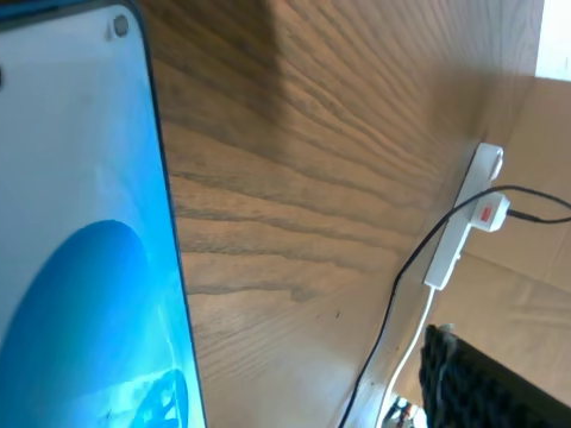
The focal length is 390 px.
Measured left/right from the fingertips, the phone near (38, 325) sits 41 millimeters to the left.
In the wrist view, the vertical jog that puts the tool tip in line with the phone near (38, 325) is 23 millimeters up.
